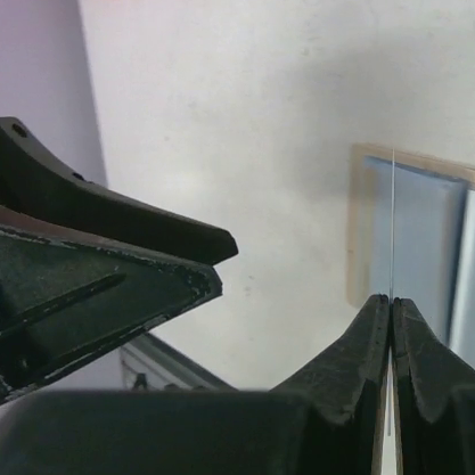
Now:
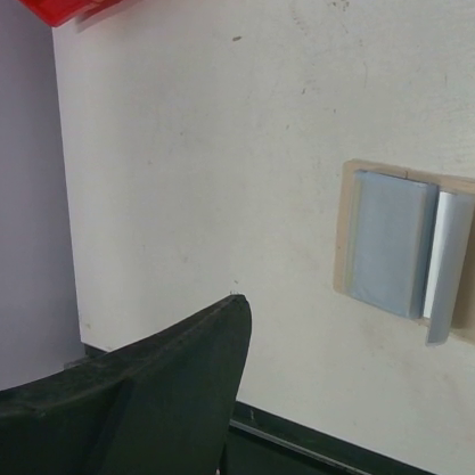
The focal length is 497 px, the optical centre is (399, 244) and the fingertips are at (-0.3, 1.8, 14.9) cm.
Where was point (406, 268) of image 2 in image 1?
[427, 287]
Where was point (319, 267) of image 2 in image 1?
[331, 271]
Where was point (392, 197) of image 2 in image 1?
[408, 195]
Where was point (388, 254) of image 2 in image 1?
[406, 268]
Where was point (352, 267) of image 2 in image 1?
[365, 277]
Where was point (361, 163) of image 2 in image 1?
[371, 147]
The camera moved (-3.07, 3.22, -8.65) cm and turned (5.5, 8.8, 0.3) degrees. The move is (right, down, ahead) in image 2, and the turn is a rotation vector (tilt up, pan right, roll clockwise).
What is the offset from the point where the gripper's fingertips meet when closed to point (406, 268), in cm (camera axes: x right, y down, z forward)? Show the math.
In image 1: (427, 287)
Lens distortion: small
Corrected for the turn = (427, 287) rotated by (-5.5, -8.8, -0.3) degrees = (351, 336)
Disparity in y = 336 - 268 = 68 px
Pixels from centre = 336 - 244 = 92 px
Depth = (focal length · move down - pixels from centre · move ahead) / disparity = (497 · 3.22 - 92 · (-8.65)) / 68 = (1600.34 - (-795.8)) / 68 = 2396.14 / 68 = 35.2 cm
Right of the camera = (x - centre x) · depth / focal length = (406 - 399) · 35.2 / 497 = 0.5 cm
Down from the camera = (y - centre y) · depth / focal length = (268 - 244) · 35.2 / 497 = 1.7 cm
Offset = (right, down, depth) - fingertips = (0.5, 1.7, 35.2) - (-0.3, 1.8, 14.9) = (0.8, -0.1, 20.3) cm
If I closed now, would that point be between the fingertips? no
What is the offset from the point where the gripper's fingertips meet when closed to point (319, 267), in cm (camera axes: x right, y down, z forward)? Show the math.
In image 1: (331, 271)
Lens distortion: small
Corrected for the turn = (331, 271) rotated by (-5.5, -8.8, -0.3) degrees = (250, 322)
Disparity in x = 250 - 319 = -69 px
Pixels from centre = 250 - 399 = -149 px
Depth = (focal length · move right - pixels from centre · move ahead) / disparity = (497 · (-3.07) - (-149) · (-8.65)) / (-69) = (-1525.79 - 1288.85) / (-69) = -2814.64 / (-69) = 40.8 cm
Right of the camera = (x - centre x) · depth / focal length = (319 - 399) · 40.8 / 497 = -6.6 cm
Down from the camera = (y - centre y) · depth / focal length = (267 - 244) · 40.8 / 497 = 1.9 cm
Offset = (right, down, depth) - fingertips = (-6.6, 1.9, 40.8) - (-0.3, 1.8, 14.9) = (-6.3, 0.1, 25.9) cm
If I closed now, would that point be between the fingertips? no
